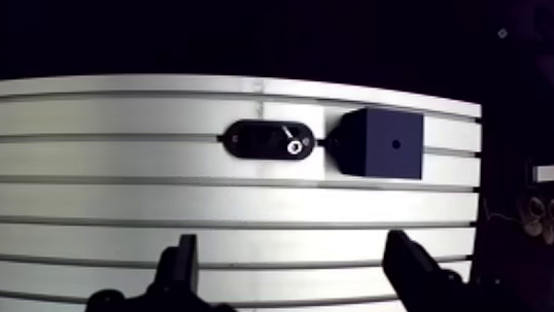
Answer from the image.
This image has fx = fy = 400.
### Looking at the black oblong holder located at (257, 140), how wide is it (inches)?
approximately 1.7 inches

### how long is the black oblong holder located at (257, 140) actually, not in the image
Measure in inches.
approximately 4.6 inches

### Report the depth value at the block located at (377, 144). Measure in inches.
approximately 15.6 inches

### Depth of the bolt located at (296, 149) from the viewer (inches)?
approximately 17.7 inches

